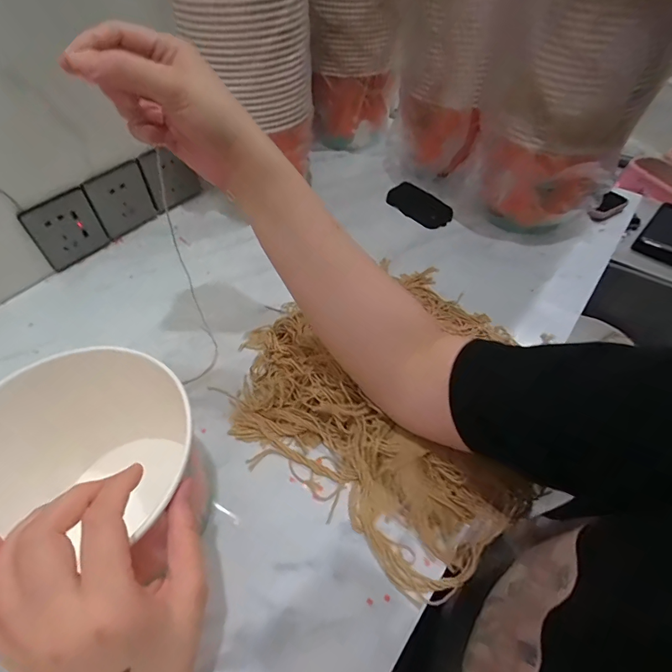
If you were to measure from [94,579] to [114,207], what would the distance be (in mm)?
518

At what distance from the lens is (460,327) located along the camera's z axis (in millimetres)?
445

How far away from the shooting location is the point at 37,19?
424 millimetres

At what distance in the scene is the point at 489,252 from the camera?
579mm

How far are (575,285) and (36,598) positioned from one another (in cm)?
61.9

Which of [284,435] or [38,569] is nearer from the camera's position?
[38,569]

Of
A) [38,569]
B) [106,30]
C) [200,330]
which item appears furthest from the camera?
[200,330]

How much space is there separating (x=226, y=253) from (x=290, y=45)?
0.857ft

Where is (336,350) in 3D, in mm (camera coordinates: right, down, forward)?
(0, 12, 353)

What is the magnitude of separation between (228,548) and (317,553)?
76 mm

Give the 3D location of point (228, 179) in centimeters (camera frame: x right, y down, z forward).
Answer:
(-8.2, -11.9, 30.0)

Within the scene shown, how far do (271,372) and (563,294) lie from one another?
1.337 feet

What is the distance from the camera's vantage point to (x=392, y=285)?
0.348 meters

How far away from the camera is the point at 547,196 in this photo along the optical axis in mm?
528

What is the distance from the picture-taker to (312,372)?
15.96 inches

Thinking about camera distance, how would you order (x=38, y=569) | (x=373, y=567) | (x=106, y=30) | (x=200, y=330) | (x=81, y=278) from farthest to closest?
(x=81, y=278), (x=200, y=330), (x=373, y=567), (x=106, y=30), (x=38, y=569)

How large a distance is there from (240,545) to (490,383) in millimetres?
256

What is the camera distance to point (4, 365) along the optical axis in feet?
1.453

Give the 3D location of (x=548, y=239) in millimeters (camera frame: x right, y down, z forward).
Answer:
(305, -139, 589)

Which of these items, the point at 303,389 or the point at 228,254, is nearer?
the point at 303,389

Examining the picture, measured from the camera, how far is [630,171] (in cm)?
91.3

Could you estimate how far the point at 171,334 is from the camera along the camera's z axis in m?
0.472

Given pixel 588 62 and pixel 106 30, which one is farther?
pixel 588 62
